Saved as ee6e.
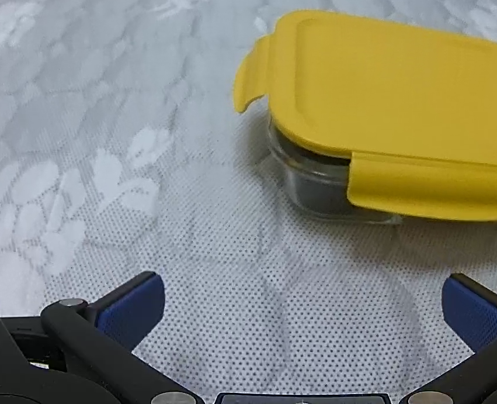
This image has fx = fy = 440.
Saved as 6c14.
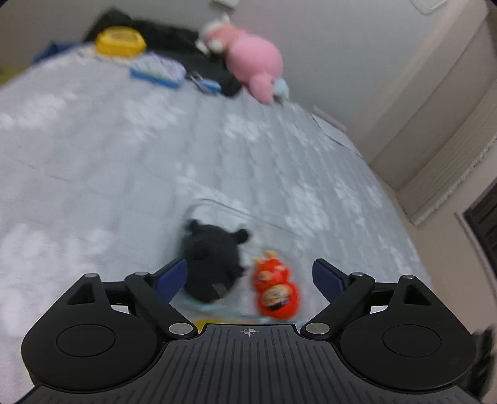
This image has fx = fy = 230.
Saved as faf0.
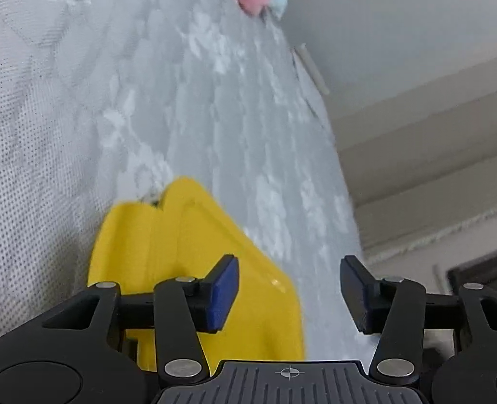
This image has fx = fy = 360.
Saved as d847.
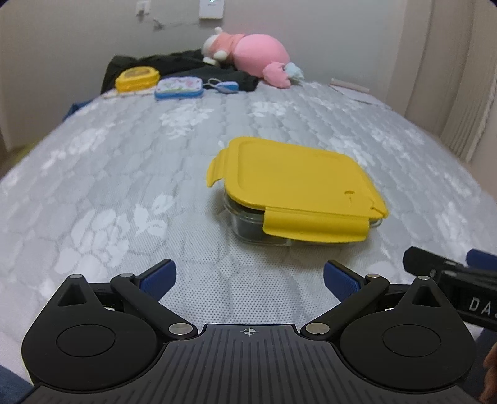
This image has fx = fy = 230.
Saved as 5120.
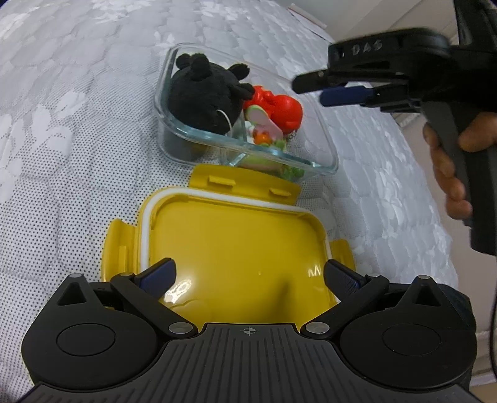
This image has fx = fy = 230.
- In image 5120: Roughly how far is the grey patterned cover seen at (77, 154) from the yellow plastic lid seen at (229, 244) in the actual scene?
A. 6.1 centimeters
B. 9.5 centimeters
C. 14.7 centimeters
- C. 14.7 centimeters
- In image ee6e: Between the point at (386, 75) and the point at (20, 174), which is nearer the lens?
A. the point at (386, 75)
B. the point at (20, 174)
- A. the point at (386, 75)
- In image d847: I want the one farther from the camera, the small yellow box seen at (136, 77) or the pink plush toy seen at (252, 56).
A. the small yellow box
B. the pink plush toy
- B. the pink plush toy
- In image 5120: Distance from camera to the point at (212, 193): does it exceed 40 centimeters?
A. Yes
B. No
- B. No
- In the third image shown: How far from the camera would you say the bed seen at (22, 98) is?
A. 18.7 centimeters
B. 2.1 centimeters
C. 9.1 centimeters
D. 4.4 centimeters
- A. 18.7 centimeters
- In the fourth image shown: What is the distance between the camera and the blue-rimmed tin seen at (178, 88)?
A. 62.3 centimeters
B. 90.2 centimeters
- A. 62.3 centimeters
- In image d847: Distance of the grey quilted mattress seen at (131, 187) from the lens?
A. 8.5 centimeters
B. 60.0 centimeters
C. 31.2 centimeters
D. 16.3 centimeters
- C. 31.2 centimeters
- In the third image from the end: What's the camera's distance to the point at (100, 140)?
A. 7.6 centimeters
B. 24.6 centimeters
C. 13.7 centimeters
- B. 24.6 centimeters
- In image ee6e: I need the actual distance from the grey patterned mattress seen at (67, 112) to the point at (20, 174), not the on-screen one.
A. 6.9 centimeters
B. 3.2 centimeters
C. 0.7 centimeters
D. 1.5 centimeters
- A. 6.9 centimeters
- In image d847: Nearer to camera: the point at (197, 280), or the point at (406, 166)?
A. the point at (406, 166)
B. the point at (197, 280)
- B. the point at (197, 280)
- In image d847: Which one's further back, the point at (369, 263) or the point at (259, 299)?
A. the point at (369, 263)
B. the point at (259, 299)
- A. the point at (369, 263)
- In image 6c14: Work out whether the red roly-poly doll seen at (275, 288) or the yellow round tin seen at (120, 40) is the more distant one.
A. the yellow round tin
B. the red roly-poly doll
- A. the yellow round tin
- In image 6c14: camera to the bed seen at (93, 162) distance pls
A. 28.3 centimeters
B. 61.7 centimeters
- A. 28.3 centimeters
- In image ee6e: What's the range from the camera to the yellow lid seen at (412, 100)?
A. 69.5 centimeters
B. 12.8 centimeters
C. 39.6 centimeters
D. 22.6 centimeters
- D. 22.6 centimeters
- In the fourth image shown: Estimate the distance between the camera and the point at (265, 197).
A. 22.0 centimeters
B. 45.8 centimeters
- A. 22.0 centimeters
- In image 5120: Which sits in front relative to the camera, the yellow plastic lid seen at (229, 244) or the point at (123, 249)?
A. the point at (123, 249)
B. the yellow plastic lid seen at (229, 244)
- A. the point at (123, 249)
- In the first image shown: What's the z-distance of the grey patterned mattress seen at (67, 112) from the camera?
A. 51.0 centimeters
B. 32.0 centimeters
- B. 32.0 centimeters
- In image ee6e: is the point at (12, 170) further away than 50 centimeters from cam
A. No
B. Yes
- A. No
